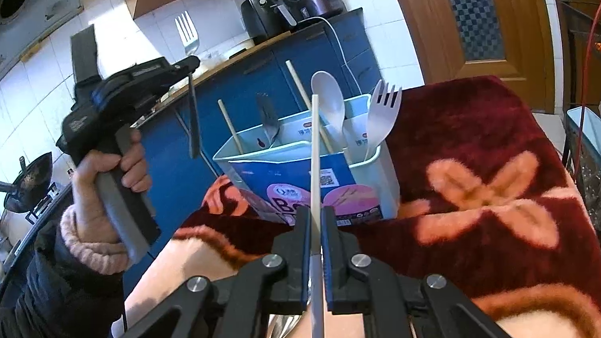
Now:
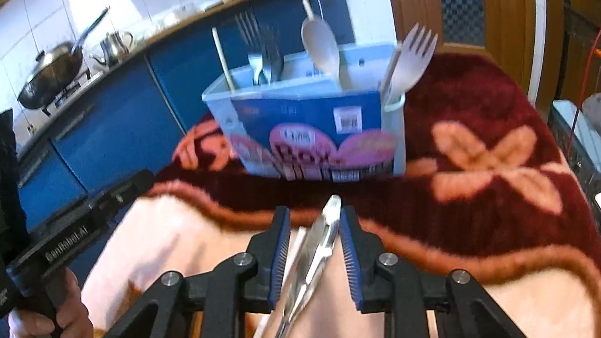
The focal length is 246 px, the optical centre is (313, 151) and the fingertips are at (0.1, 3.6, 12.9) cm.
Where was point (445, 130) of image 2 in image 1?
[439, 168]
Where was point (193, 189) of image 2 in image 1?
[215, 234]
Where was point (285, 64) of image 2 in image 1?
[280, 127]
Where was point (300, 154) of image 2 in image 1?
[294, 206]
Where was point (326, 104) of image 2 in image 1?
[302, 166]
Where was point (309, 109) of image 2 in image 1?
[290, 171]
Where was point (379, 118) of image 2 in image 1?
[351, 176]
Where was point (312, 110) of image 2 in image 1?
[292, 172]
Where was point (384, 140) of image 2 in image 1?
[364, 191]
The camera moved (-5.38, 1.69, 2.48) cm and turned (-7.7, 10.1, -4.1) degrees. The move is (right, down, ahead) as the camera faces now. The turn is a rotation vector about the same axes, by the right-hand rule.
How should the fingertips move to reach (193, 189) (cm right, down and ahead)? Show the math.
In image 1: (215, 234)
Lens distortion: large, but it mostly cancels out here
Without the rotation = (215, 234) rotated by (7.7, -10.1, 4.1) degrees = (160, 195)
Parallax in x = 160 - 193 = -33 px
Pixels from centre = 160 - 313 = -153 px
Depth = (focal length · move right - pixels from centre · move ahead) / parallax = (246 · (-5.38) - (-153) · 2.48) / (-33) = (-1323.48 - (-379.44)) / (-33) = -944.04 / (-33) = 28.6 cm
Right of the camera ≈ -15.4 cm
Down from the camera ≈ 4.9 cm
Offset = (right, down, depth) - fingertips = (-15.4, 4.9, 28.6) - (0.1, 3.6, 12.9) = (-15.5, 1.3, 15.7) cm
Between the fingers? no
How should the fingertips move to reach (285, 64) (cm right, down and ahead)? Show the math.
In image 1: (280, 127)
Lens distortion: small
Without the rotation = (280, 127) rotated by (7.7, -10.1, 4.1) degrees = (236, 87)
Parallax in x = 236 - 285 = -49 px
Pixels from centre = 236 - 313 = -77 px
Depth = (focal length · move right - pixels from centre · move ahead) / parallax = (246 · (-5.38) - (-77) · 2.48) / (-49) = (-1323.48 - (-190.96)) / (-49) = -1132.52 / (-49) = 23.1 cm
Right of the camera ≈ -2.8 cm
Down from the camera ≈ -8.5 cm
Offset = (right, down, depth) - fingertips = (-2.8, -8.5, 23.1) - (0.1, 3.6, 12.9) = (-2.9, -12.1, 10.2) cm
Between the fingers? no
